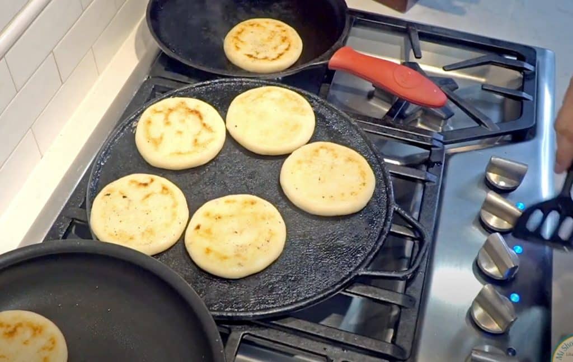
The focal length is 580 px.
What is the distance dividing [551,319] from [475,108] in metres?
0.47

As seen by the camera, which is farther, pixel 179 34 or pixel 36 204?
pixel 179 34

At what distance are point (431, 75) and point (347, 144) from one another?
1.09 ft

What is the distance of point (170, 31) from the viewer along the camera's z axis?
1.18m

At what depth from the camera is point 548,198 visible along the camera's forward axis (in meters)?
0.98

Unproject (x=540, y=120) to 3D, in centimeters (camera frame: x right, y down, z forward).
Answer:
(48, -11, 110)

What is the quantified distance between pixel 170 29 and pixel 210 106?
25 cm

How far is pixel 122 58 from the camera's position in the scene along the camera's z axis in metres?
1.13

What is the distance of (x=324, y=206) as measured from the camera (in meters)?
0.92

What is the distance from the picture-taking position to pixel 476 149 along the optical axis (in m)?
1.05

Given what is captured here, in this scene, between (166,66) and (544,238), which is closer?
(544,238)

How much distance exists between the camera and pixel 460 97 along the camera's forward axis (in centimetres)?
115

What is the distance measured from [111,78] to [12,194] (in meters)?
0.30

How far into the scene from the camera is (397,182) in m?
1.08

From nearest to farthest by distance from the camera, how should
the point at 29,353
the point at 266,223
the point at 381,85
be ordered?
1. the point at 29,353
2. the point at 266,223
3. the point at 381,85

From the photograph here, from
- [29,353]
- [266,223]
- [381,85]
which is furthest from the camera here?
[381,85]

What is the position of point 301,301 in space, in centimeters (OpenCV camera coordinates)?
(2, 17, 82)

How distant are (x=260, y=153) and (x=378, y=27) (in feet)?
1.48

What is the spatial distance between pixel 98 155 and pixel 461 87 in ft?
2.44

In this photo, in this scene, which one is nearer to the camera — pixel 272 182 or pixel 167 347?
pixel 167 347

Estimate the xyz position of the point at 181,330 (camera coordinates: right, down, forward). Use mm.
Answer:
(-134, 191, 743)

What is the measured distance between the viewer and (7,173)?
875 millimetres

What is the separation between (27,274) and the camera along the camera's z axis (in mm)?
775
